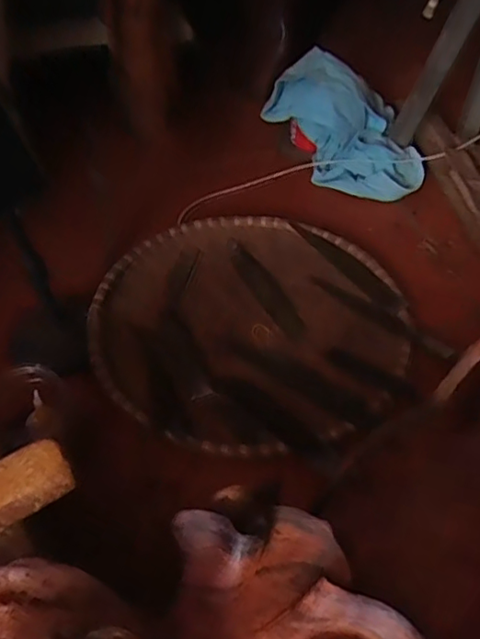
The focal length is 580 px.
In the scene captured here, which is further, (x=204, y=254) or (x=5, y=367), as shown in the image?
(x=204, y=254)

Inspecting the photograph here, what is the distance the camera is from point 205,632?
0.793 ft

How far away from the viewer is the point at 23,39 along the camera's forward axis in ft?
2.92

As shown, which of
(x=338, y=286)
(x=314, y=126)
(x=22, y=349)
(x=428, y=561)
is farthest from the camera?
(x=314, y=126)

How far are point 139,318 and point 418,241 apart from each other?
0.38m

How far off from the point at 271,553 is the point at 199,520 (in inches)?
1.48

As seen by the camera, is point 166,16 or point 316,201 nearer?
point 316,201

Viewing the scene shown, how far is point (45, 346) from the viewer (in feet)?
2.04

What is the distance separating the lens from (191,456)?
1.730 ft

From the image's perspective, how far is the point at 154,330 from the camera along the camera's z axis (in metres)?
0.66

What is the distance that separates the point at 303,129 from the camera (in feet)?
2.67

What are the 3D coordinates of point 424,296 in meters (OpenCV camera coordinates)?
(0.219, -0.028, 0.683)

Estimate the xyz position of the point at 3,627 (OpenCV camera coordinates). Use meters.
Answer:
(-0.121, 0.158, 0.295)

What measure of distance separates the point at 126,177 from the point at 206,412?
0.55 metres

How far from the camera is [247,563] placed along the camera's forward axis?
0.25 metres

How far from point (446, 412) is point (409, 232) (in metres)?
0.43

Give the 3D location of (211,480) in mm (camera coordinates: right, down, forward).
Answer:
(-25, 144, 514)

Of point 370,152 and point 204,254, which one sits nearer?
point 204,254

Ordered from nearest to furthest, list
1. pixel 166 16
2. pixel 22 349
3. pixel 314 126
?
pixel 22 349 → pixel 314 126 → pixel 166 16

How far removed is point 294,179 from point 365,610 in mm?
663

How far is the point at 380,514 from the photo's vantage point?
302mm

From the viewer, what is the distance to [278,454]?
0.52 metres

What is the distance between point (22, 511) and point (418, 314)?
1.538 feet
